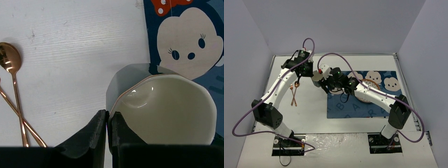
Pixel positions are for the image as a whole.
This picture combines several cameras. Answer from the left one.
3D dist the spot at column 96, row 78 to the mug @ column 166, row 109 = 176 millimeters.
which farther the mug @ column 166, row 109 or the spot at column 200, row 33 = The spot at column 200, row 33.
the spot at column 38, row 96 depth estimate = 344 millimeters.
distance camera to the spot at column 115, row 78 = 331 millimeters.
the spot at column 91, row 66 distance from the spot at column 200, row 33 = 214 millimeters.
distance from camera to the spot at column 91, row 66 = 342 millimeters.
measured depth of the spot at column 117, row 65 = 345 millimeters.
